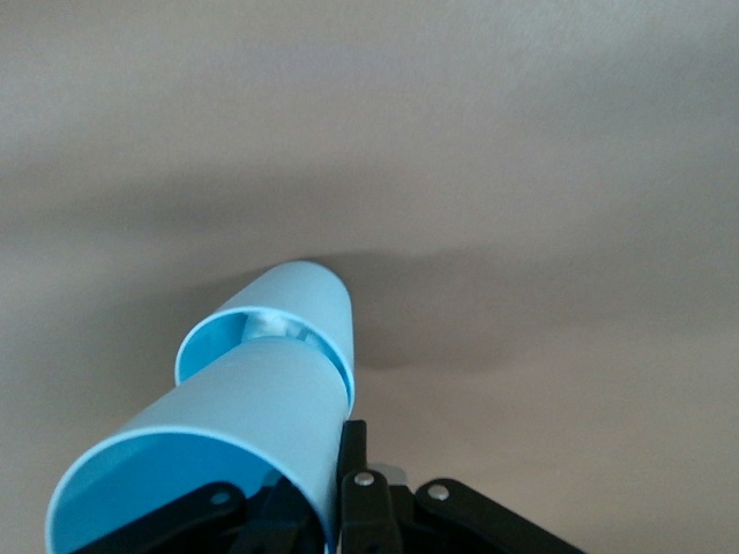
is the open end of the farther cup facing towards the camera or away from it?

its open end is facing towards the camera.

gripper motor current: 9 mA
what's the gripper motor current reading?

9 mA

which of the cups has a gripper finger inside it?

the gripper finger is inside the nearer cup.

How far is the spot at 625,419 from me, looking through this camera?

Measured from the camera, the spot at 625,419 is 27.2 cm away.

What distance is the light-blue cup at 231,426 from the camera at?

The image puts the light-blue cup at 231,426 at a depth of 11.1 cm.

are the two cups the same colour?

yes, they're both the same colour.

